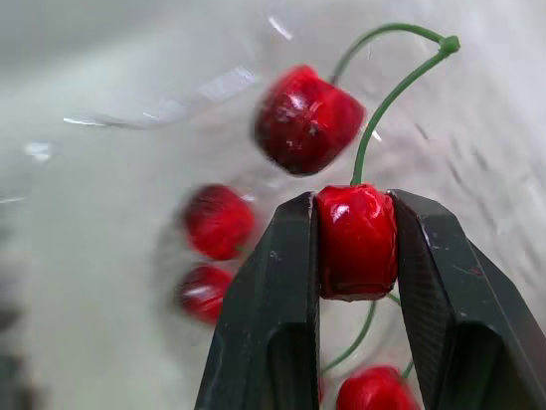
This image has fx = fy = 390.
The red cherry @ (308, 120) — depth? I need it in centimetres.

Approximately 10.7 cm

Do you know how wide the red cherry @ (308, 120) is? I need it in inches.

Approximately 1.0 in

